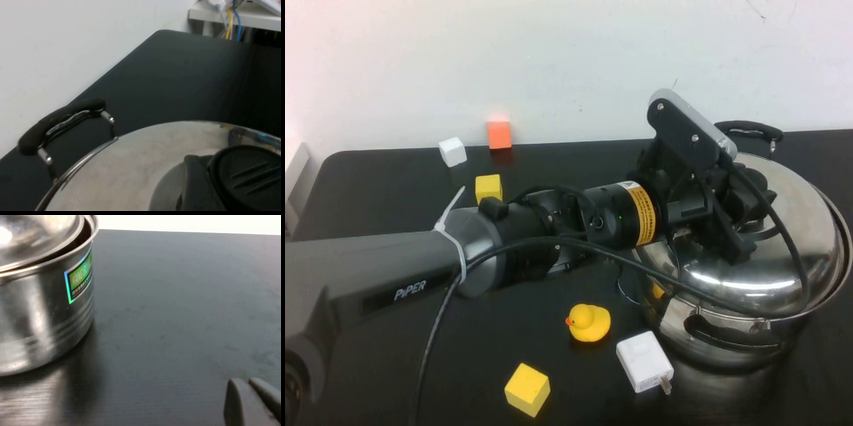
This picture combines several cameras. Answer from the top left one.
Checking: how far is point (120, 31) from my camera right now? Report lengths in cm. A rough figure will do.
56 cm.
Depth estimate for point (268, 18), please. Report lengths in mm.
718 mm.
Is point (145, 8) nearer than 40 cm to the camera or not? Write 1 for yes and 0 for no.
0
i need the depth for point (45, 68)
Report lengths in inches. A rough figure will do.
17 in.
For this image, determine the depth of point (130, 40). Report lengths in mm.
599 mm.
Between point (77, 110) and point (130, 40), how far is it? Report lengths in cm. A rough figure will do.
39 cm.
